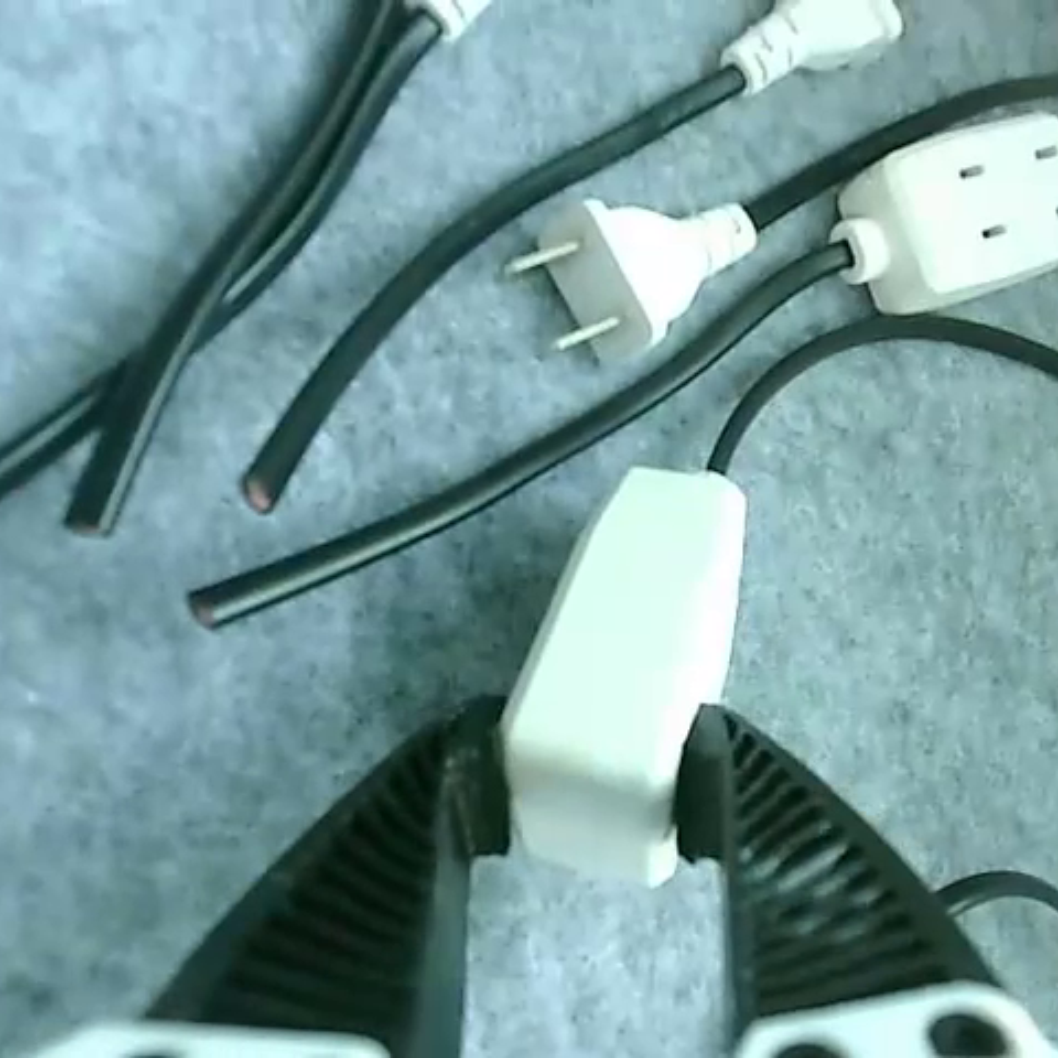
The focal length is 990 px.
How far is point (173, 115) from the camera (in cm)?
13.3
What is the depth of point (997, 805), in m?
0.197
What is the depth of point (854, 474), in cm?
18.7
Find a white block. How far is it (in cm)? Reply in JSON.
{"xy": [627, 642], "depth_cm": 11.5}
